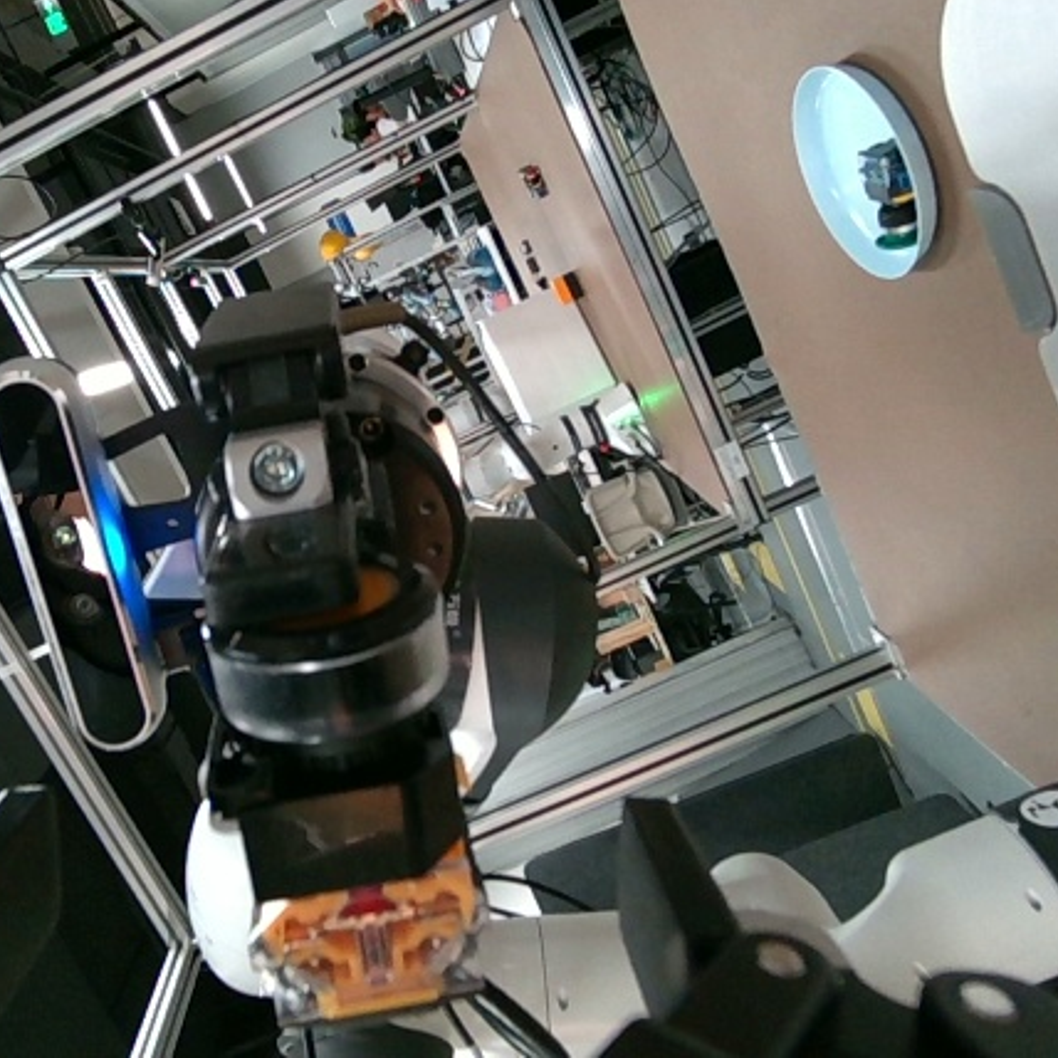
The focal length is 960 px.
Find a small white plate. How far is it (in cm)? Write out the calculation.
Position in the image: (844, 107)
Edge pixels: (832, 67), (902, 275)
Apparent size = sqrt((902 - 832)^2 + (275 - 67)^2) = 219 px
Actual size ≈ 17.4 cm
Distance = focal length * actual size / apparent size = 960 * 17.4 / 219 = 76.3 cm
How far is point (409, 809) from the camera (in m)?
0.20
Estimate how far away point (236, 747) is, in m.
0.21
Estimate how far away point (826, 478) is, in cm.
130.9
